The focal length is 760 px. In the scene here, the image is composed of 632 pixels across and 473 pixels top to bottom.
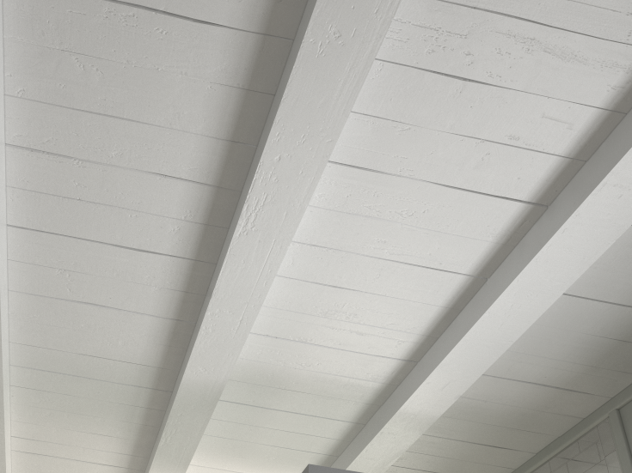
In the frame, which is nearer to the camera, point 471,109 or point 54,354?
point 471,109

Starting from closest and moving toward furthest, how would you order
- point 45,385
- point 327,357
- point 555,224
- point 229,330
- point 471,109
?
point 471,109
point 555,224
point 229,330
point 327,357
point 45,385

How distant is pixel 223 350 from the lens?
8.85ft

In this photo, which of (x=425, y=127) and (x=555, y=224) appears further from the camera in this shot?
(x=555, y=224)

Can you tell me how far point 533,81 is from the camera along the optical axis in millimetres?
1906

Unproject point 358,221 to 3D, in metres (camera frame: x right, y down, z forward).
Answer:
(0.13, -0.04, 2.30)

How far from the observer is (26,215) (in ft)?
7.46

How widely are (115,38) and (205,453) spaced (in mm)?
2397

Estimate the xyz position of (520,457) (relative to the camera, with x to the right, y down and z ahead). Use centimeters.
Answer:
(91, 99, 356)

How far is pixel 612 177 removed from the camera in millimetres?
2028

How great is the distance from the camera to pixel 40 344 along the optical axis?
286cm

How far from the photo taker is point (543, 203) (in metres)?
2.25

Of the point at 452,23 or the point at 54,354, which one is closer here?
the point at 452,23

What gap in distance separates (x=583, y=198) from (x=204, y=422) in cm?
179

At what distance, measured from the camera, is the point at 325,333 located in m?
2.78

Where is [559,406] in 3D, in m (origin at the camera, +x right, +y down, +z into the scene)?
(0.96, 0.68, 3.18)

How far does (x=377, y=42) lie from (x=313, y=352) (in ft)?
4.85

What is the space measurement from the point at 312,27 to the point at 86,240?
112 centimetres

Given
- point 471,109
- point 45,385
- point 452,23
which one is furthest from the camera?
point 45,385

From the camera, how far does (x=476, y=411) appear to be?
3227mm

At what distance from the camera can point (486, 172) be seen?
2148 millimetres

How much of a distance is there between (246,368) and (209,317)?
52 centimetres

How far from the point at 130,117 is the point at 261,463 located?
224 cm
